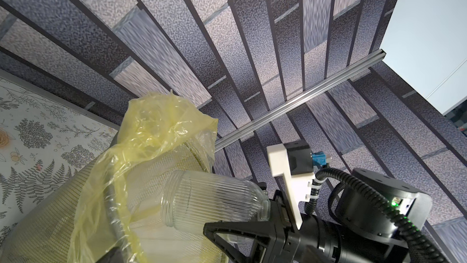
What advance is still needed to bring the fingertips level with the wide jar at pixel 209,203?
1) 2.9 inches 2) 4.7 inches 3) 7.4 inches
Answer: 2
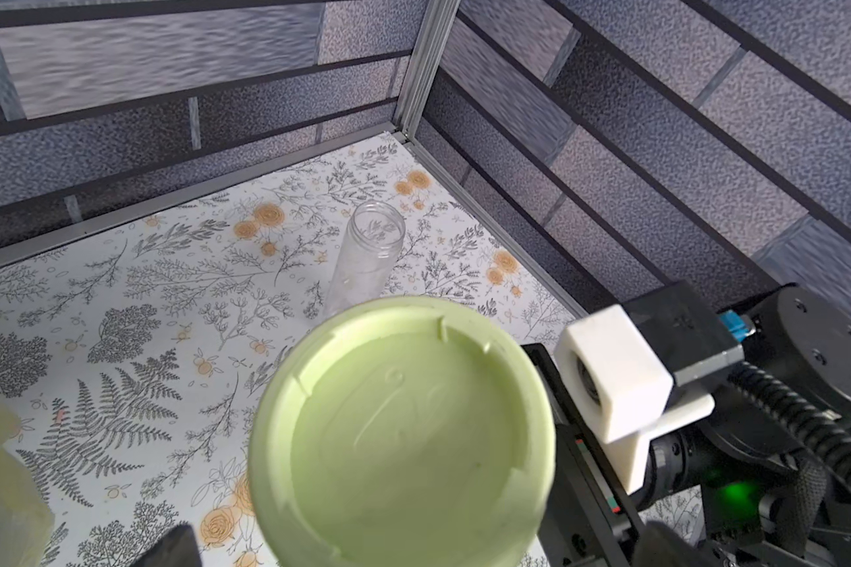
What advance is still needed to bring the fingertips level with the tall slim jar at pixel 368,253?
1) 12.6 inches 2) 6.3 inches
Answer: 1
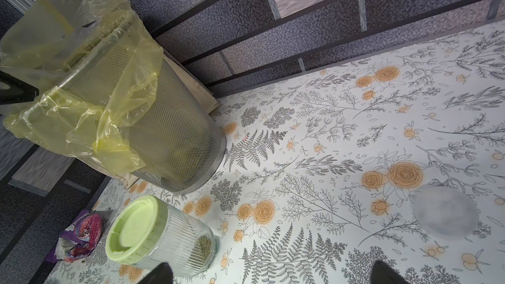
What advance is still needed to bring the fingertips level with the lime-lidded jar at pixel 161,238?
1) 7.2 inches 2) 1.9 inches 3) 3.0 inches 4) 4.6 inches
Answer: 4
